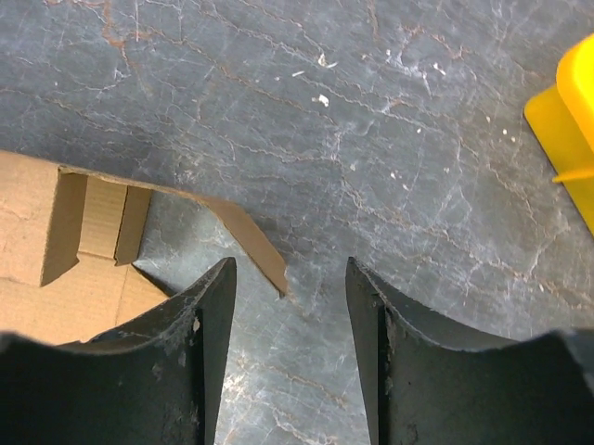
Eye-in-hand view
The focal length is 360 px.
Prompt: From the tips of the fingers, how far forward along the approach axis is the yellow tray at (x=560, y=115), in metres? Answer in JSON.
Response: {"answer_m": 0.088}

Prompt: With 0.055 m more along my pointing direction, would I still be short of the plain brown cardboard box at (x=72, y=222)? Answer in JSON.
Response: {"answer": false}

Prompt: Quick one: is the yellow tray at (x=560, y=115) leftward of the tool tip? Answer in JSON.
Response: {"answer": false}

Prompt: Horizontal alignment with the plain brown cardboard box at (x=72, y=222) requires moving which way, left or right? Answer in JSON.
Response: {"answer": "left"}

